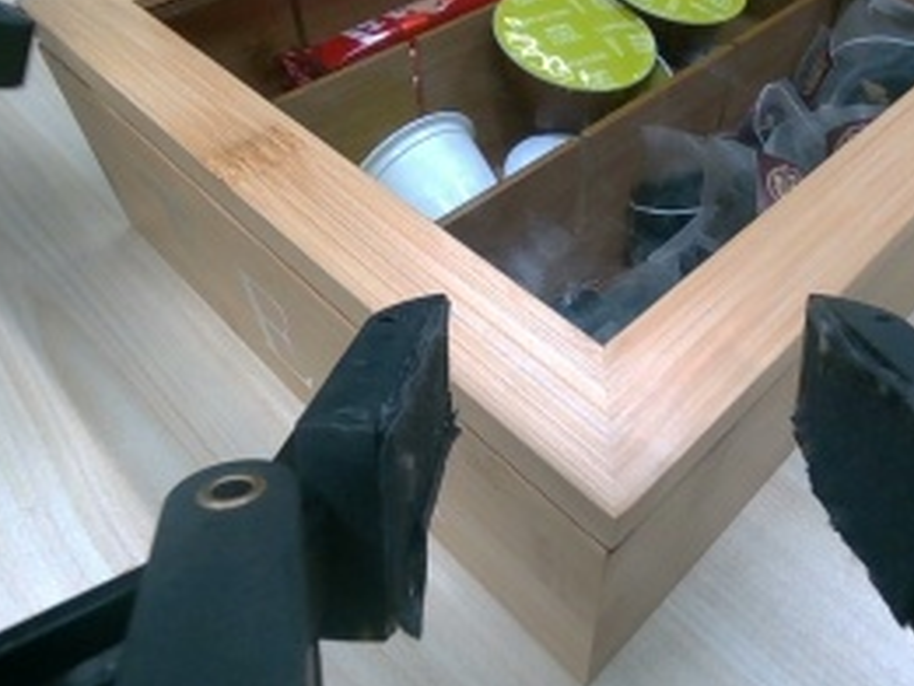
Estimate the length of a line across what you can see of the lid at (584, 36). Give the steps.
True span ≈ 5.3 cm
Opposite edges: (495, 36), (653, 36)
Span in the image = 653 - 495 = 158 px
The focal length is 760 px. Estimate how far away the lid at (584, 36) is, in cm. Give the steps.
Distance = focal length · true span / span in the image = 760 · 5.3 / 158 = 25.5 cm
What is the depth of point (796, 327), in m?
0.140
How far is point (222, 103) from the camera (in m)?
0.184
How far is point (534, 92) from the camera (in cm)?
23.7
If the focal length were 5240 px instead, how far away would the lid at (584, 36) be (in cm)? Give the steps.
Distance = focal length · true span / span in the image = 5240 · 5.3 / 158 = 175.8 cm
